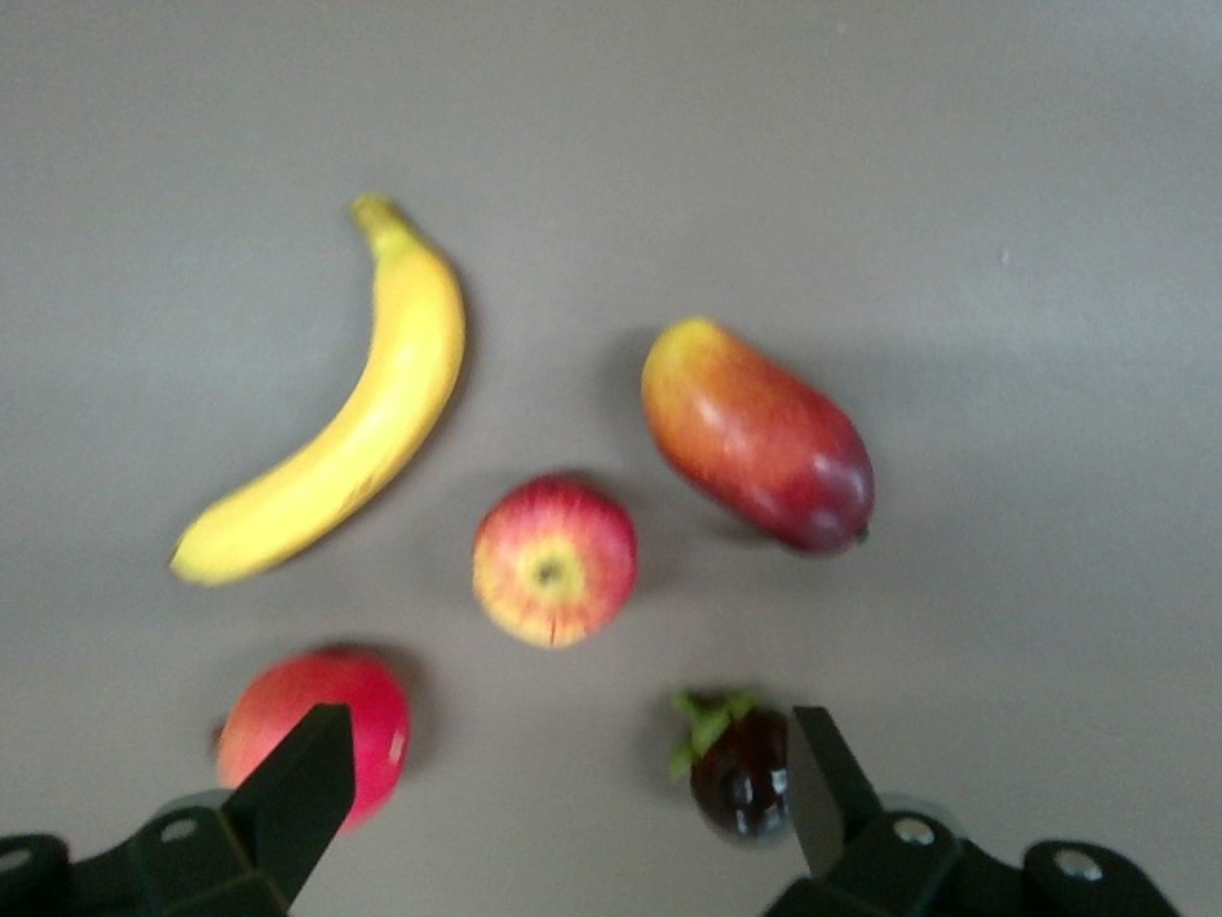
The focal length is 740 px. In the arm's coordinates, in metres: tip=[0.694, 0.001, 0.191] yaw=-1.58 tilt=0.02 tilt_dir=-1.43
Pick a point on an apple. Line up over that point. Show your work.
Apple: pixel (554, 562)
Spot straight below the gripper: (586, 592)
Gap right in the picture ≈ -0.013 m
Gap up in the picture ≈ 0.013 m
Picture right, in the arm's axes = (cos(yaw), sin(yaw)) = (cos(-1.58), sin(-1.58)) = (-0.009, -1.000)
Picture up, in the arm's axes = (-sin(yaw), cos(yaw)) = (1.000, -0.009)
Move = gap right * picture right + gap up * picture up = -0.013 * (-0.009, -1.000) + 0.013 * (1.000, -0.009) = (0.013, 0.013) m
New position = tip + move = (0.694, 0.001) + (0.013, 0.013) = (0.707, 0.014) m
Distance to move = sqrt(0.013^2 + 0.013^2) = 0.018 m
Lined up to begin with (within 0.02 m)? 0.018 < 0.02, so yes
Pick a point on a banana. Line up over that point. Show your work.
Banana: pixel (273, 516)
Spot straight below the gripper: (586, 592)
Gap right in the picture ≈ -0.138 m
Gap up in the picture ≈ 0.029 m
Picture right, in the arm's axes = (cos(yaw), sin(yaw)) = (cos(-1.58), sin(-1.58)) = (-0.009, -1.000)
Picture up, in the arm's axes = (-sin(yaw), cos(yaw)) = (1.000, -0.009)
Move = gap right * picture right + gap up * picture up = -0.138 * (-0.009, -1.000) + 0.029 * (1.000, -0.009) = (0.030, 0.138) m
New position = tip + move = (0.694, 0.001) + (0.030, 0.138) = (0.724, 0.139) m
Distance to move = sqrt(0.030^2 + 0.138^2) = 0.141 m
Lined up to begin with (within 0.02 m)? 0.141 >= 0.02, so no
